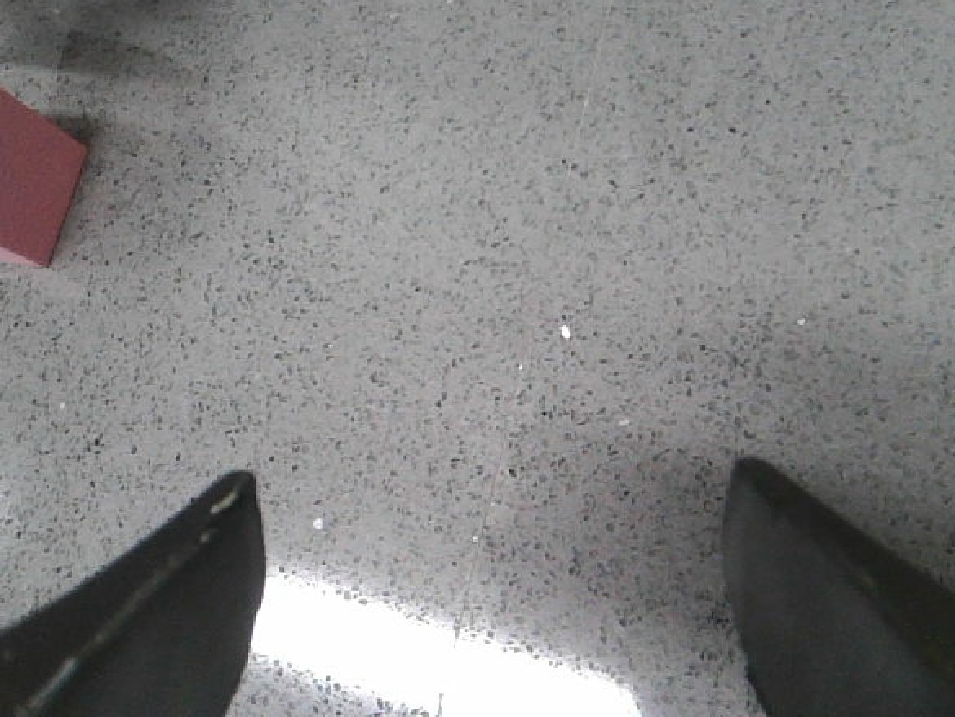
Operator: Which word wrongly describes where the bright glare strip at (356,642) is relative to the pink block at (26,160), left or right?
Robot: Left.
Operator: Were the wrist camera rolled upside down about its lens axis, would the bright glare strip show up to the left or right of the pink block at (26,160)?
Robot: Left.
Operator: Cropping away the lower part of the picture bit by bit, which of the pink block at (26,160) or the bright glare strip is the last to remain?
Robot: The pink block.
